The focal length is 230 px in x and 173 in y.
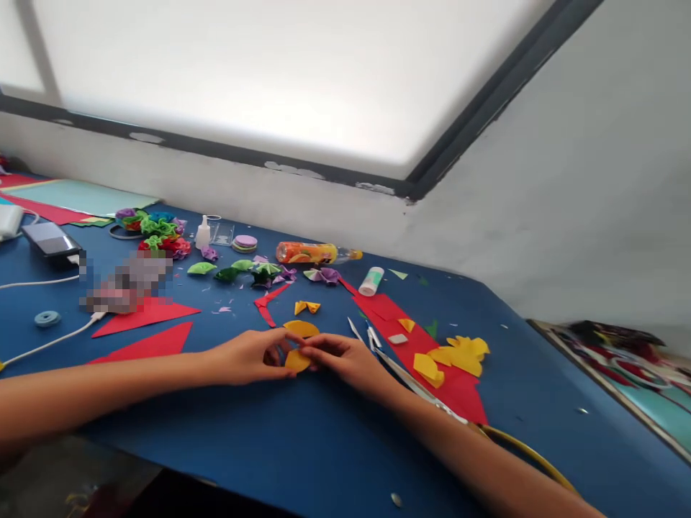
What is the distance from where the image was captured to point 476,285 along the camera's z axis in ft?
2.613

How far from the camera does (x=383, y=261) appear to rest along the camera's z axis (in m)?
0.720

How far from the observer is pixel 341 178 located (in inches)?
23.51

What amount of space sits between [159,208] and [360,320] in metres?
0.624

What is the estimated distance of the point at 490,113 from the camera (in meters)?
0.556

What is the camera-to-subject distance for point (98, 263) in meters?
0.279

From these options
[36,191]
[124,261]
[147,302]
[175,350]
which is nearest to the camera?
[175,350]

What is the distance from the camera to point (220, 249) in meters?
0.459

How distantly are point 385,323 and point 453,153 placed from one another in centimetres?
47.2

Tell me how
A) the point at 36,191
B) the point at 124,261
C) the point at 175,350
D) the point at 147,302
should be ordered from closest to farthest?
the point at 175,350 → the point at 147,302 → the point at 124,261 → the point at 36,191

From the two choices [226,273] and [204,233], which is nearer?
[226,273]

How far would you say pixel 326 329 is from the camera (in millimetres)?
393

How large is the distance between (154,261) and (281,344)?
11.96 inches

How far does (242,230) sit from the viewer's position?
22.14 inches

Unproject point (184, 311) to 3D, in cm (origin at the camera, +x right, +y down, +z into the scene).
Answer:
(-23.1, 10.8, 28.7)

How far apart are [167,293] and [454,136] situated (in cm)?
67.6

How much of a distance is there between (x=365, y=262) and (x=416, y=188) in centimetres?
25.4

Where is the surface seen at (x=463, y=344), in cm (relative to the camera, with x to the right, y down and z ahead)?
(17.6, 18.7, 49.4)

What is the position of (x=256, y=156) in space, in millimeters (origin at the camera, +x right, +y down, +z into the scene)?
(-203, -335, 522)

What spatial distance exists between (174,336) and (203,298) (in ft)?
0.297

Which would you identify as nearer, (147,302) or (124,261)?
(147,302)

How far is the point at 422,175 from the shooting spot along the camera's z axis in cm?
62.8

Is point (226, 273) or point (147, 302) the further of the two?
point (226, 273)
